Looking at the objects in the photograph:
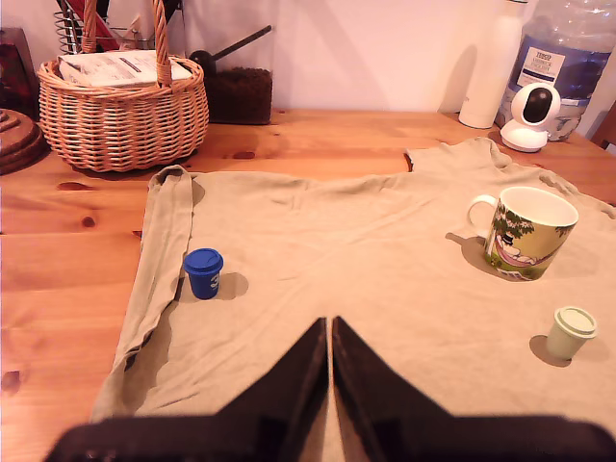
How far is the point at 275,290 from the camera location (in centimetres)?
43.4

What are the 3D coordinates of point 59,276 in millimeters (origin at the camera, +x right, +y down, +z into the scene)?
(-245, 41, 425)

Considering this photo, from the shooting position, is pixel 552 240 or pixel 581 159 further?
pixel 581 159

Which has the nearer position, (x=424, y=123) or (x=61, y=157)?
(x=61, y=157)

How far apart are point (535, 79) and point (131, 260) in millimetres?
760

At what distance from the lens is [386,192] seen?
61.6 cm

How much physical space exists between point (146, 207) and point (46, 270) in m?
0.13

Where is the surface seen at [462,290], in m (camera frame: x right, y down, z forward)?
(0.162, 0.059, 0.465)

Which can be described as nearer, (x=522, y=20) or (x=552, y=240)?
(x=552, y=240)

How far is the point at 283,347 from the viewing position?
37.7 cm

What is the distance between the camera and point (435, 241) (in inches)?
21.06

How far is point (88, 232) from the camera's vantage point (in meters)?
0.48

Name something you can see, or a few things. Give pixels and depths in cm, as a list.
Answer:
- beige cloth (365, 241): 52.0 cm

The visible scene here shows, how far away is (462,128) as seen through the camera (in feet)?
2.85

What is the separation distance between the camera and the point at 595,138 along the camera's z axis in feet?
3.23

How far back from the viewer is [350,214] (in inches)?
22.25

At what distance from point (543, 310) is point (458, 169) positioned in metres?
0.31

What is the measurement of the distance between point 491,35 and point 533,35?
7.5cm
